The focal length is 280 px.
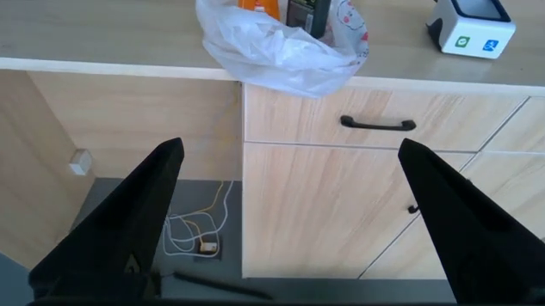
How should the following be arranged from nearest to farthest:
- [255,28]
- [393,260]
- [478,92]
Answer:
1. [255,28]
2. [478,92]
3. [393,260]

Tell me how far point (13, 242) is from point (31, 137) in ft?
1.104

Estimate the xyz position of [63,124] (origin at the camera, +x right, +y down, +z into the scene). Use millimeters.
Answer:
(-772, -106, 1058)

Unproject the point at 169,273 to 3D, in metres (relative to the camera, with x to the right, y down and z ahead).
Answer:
(-0.392, 0.460, 1.081)

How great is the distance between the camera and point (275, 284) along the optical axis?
1084 mm

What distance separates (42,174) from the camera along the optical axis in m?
0.990

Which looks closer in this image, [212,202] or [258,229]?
[258,229]

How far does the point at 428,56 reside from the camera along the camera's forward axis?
459 millimetres

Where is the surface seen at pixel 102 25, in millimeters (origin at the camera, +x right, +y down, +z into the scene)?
(-267, -200, 451)

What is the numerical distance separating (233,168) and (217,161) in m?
0.080

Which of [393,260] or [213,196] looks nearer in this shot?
[393,260]

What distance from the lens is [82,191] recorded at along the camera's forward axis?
1204mm

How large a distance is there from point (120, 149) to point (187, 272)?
1.830 feet

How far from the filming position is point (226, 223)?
120.8cm

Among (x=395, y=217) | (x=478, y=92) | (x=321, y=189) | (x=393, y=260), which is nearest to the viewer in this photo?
(x=478, y=92)

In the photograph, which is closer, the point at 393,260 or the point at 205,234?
the point at 393,260

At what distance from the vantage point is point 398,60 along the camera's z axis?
17.42 inches

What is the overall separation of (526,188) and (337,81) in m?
0.572

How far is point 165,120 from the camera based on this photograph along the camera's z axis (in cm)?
105.8

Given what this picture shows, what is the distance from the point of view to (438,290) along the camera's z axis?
3.671 feet

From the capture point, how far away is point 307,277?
1041 mm

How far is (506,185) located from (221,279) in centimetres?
93.3

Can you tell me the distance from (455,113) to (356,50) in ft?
0.648
